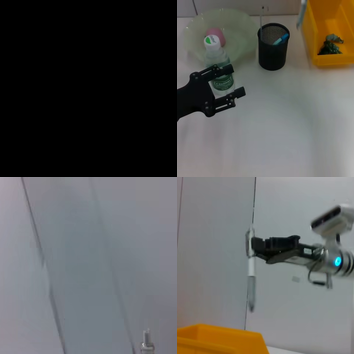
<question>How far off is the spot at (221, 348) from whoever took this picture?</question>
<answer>42.8cm</answer>
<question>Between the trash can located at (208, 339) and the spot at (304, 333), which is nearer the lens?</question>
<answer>the trash can located at (208, 339)</answer>
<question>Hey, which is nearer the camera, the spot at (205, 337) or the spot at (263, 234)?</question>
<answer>the spot at (205, 337)</answer>
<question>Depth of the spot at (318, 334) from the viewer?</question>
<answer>82.8cm</answer>
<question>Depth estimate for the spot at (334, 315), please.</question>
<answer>81.7cm</answer>
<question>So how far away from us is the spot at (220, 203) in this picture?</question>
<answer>74.4cm</answer>
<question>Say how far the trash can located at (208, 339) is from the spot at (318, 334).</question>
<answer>42.0cm</answer>
